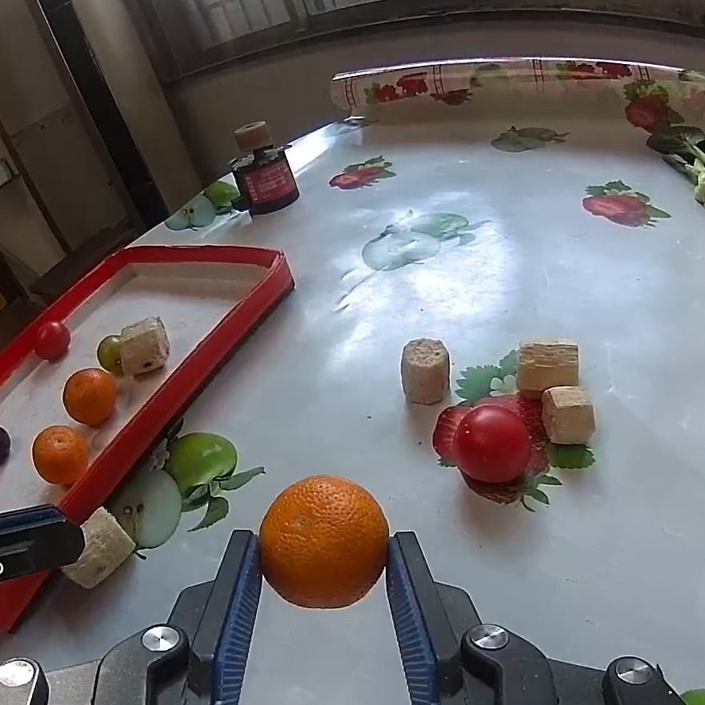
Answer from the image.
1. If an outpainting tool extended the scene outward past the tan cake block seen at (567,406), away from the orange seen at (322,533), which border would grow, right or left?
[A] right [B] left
A
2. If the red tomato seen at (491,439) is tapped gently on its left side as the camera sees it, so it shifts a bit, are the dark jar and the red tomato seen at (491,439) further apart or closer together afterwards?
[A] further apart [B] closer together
A
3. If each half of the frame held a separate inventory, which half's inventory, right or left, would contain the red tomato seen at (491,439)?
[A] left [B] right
B
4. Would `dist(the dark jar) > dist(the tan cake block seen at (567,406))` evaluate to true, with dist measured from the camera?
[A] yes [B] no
A
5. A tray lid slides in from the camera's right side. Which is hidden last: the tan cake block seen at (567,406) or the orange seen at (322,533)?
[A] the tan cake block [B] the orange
B
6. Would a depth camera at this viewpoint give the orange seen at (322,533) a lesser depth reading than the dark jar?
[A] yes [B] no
A
